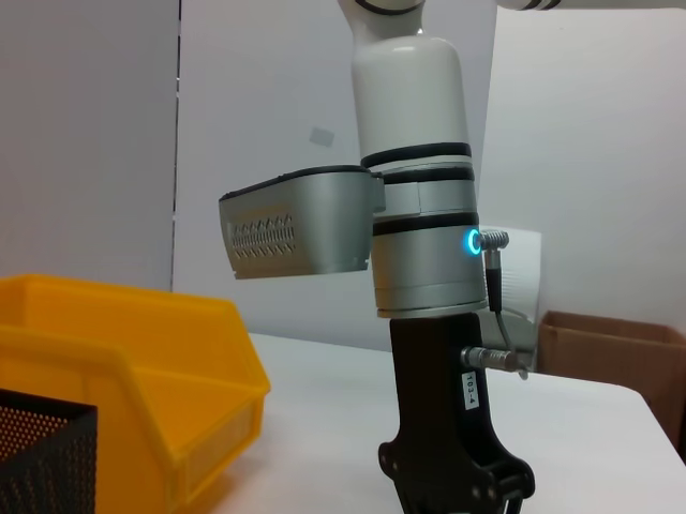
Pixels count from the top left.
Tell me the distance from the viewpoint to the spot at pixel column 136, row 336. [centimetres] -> About 49.8cm
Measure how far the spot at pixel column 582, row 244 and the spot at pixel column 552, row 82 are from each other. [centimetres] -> About 63.2cm
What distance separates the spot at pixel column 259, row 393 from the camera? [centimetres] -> About 46.7cm
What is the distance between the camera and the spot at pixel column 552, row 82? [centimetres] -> About 249.5cm
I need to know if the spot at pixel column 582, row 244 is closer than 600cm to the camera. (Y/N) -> Y
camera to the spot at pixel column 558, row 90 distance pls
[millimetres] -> About 2495mm
